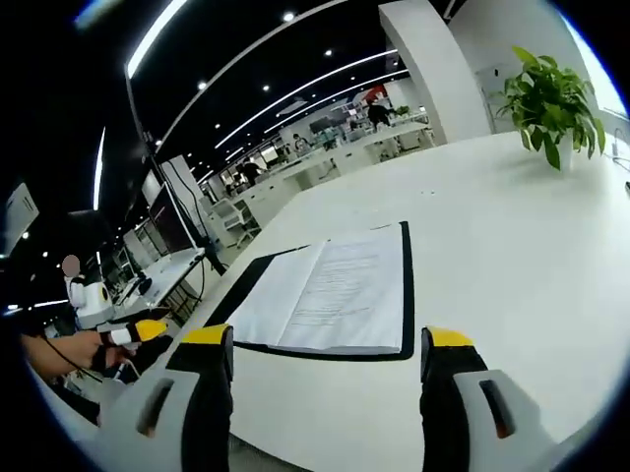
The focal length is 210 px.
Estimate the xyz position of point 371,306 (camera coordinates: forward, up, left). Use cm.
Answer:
(27.9, -9.3, -6.9)

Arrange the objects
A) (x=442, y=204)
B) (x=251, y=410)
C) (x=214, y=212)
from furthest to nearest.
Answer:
1. (x=214, y=212)
2. (x=442, y=204)
3. (x=251, y=410)

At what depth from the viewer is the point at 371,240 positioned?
0.432 meters

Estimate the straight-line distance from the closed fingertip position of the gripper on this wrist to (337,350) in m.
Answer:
0.146

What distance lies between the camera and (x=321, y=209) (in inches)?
30.64

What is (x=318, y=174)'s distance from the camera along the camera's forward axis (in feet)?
12.541

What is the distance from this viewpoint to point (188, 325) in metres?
0.482

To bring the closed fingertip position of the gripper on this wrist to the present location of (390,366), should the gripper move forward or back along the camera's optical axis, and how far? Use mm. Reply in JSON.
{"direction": "forward", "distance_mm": 75}

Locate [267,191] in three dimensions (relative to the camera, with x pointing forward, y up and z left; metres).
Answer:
(2.676, 0.666, 0.750)

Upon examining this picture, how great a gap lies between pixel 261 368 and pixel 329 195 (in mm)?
769

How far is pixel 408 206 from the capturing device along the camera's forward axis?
505 millimetres

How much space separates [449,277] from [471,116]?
2.820m

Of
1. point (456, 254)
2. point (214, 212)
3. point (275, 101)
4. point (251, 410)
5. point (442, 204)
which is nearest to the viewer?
point (251, 410)

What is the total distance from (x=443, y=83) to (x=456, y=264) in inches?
107.91

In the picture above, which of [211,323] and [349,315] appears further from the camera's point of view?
[211,323]

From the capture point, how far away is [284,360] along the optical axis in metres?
0.272

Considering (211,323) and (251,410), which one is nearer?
(251,410)

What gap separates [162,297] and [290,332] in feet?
1.358

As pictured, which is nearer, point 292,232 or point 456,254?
point 456,254

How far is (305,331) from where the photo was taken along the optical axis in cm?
29.4

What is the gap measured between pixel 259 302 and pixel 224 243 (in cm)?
330.5

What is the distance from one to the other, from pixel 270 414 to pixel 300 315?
0.174 metres

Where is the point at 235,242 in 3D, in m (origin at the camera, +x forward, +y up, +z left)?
(3.289, -0.030, 1.468)

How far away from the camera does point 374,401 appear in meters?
0.170

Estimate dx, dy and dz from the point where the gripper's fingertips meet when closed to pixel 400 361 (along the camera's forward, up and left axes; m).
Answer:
(0.075, -0.079, -0.086)

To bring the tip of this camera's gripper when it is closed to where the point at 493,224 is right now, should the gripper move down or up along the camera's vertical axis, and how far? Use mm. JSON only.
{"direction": "up", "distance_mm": 92}

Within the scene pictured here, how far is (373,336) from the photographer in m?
0.232
